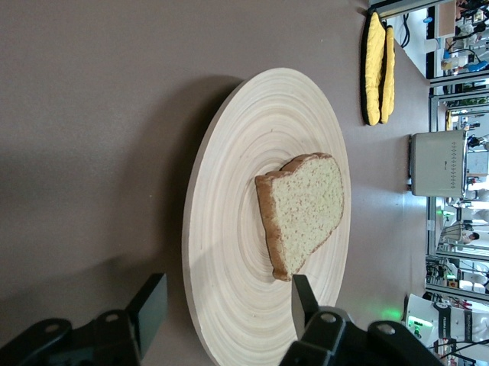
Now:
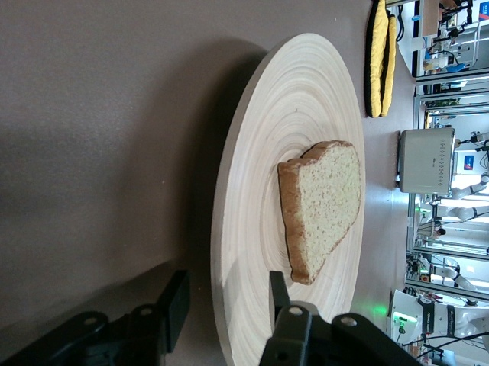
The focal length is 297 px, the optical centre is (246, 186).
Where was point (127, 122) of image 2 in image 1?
[120, 153]
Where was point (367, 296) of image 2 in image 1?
[373, 298]
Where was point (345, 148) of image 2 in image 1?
[324, 159]
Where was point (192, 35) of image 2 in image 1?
[173, 80]
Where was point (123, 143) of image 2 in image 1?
[116, 169]
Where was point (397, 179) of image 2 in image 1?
[409, 182]
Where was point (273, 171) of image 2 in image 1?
[250, 183]
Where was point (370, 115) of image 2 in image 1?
[367, 123]
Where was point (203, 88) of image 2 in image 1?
[184, 119]
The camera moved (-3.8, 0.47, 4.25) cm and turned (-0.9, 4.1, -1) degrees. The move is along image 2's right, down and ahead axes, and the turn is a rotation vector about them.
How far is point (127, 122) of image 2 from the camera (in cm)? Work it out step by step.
Match in image 1: (120, 153)
Lens distortion: small
Without the rotation = (120, 153) rotated by (0.9, -4.1, 1) degrees = (94, 145)
Disparity in x = 94 − 127 = -33 px
Pixels from centre = 94 − 246 = -152 px
Depth = (focal length × move right − pixels from centre × move ahead) / disparity = (297 × (-3.8) − (-152) × 4.25) / (-33) = (-1128.6 − (-646)) / (-33) = -482.6 / (-33) = 14.6 cm
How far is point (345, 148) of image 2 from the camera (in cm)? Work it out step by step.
Match in image 1: (324, 159)
Lens distortion: small
Without the rotation = (324, 159) rotated by (0.9, -4.1, 1) degrees = (302, 156)
Disparity in x = 302 − 345 = -43 px
Pixels from centre = 302 − 246 = 56 px
Depth = (focal length × move right − pixels from centre × move ahead) / disparity = (297 × (-3.8) − 56 × 4.25) / (-43) = (-1128.6 − 238) / (-43) = -1366.6 / (-43) = 31.8 cm
